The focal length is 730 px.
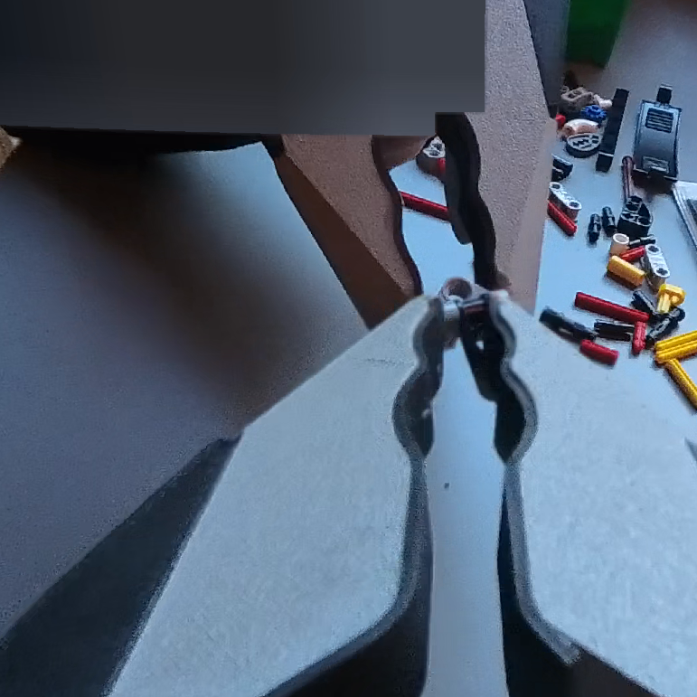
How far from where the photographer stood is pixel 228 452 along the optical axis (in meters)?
0.097

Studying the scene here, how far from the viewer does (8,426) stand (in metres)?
0.252

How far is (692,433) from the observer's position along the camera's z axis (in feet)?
0.816

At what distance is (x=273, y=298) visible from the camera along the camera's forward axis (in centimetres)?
29.8
